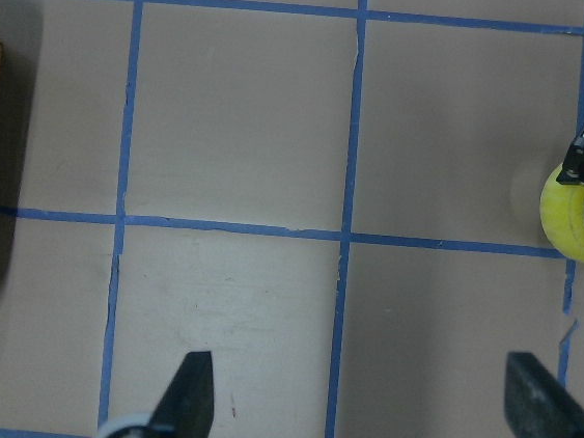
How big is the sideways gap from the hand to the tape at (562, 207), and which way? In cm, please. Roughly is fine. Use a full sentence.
Laterally, the tape at (562, 207) lies away from the gripper tips by 21cm to the right.
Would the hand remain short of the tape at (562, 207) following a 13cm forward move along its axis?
Yes
